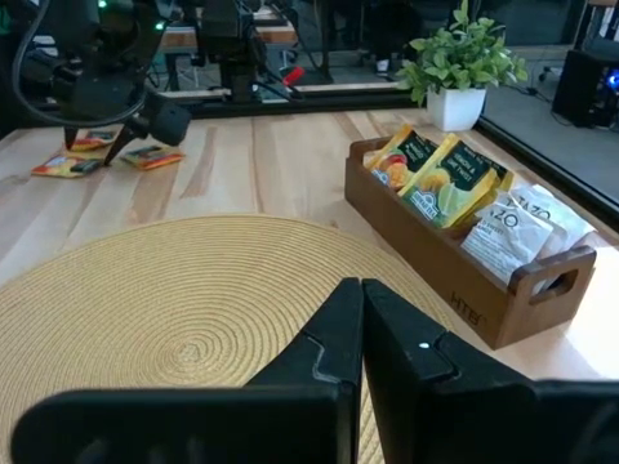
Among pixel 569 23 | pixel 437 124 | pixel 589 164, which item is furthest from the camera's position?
pixel 569 23

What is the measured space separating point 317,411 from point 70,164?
61.6cm

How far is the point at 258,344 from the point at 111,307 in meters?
0.124

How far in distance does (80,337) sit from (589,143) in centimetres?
348.3

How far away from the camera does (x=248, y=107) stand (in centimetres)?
72.2

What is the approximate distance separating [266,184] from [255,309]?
217mm

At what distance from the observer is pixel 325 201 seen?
0.465m

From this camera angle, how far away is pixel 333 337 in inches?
2.85

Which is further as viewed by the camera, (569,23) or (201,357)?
(569,23)

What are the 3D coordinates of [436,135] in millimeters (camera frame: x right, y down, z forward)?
(197, -149, 637)

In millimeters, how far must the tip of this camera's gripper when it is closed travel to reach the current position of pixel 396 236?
287

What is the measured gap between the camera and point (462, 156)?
35.1 cm

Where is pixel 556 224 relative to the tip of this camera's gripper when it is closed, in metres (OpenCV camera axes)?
(0.153, -0.023, 0.167)

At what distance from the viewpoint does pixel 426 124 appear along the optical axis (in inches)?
26.96

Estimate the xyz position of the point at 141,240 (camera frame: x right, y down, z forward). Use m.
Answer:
(-0.160, 0.008, 0.407)

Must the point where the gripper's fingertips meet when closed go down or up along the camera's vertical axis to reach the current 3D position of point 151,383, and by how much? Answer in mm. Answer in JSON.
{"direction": "down", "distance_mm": 77}

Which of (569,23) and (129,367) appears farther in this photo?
(569,23)

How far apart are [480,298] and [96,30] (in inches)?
17.09

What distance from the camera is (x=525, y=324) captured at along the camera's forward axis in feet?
0.925

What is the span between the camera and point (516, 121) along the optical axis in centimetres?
334.1

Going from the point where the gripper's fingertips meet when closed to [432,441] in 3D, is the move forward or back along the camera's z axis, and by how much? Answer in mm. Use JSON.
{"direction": "back", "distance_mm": 53}

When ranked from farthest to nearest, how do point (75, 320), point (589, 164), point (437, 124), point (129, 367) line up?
1. point (589, 164)
2. point (437, 124)
3. point (75, 320)
4. point (129, 367)

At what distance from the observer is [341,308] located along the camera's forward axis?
3.36 inches

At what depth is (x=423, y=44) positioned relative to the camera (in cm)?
59.6

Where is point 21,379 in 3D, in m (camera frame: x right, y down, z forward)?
(-0.183, 0.094, 0.271)

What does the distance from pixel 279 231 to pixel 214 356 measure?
16.1cm

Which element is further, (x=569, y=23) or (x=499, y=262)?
(x=569, y=23)
